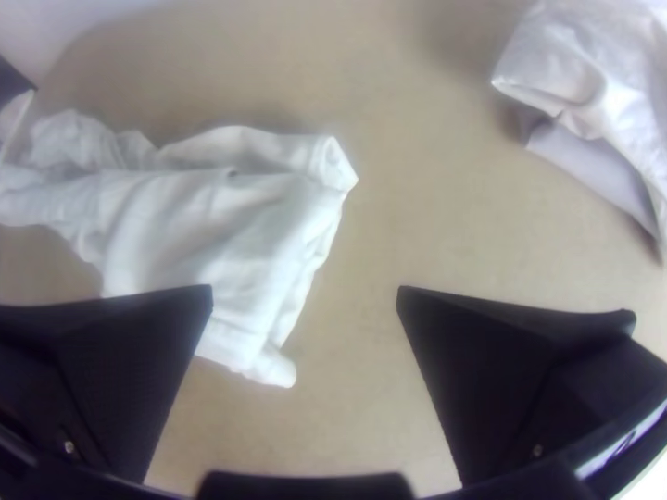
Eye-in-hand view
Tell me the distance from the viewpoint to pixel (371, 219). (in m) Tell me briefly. Pixel (371, 219) is at a depth of 0.221 m.
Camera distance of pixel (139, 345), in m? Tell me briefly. Pixel (139, 345) sits 0.065 m from the camera.
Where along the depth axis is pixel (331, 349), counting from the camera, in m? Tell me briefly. The camera is separated from pixel (331, 349) by 0.204 m.
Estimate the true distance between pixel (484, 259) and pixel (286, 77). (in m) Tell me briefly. As the crow flies, pixel (484, 259) to pixel (286, 77) is 0.235 m.
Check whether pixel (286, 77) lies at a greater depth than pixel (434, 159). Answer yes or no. yes
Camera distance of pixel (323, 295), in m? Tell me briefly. Pixel (323, 295) is at a depth of 0.213 m.
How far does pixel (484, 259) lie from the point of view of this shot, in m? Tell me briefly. Seen from the camera, pixel (484, 259) lies at a depth of 0.200 m.
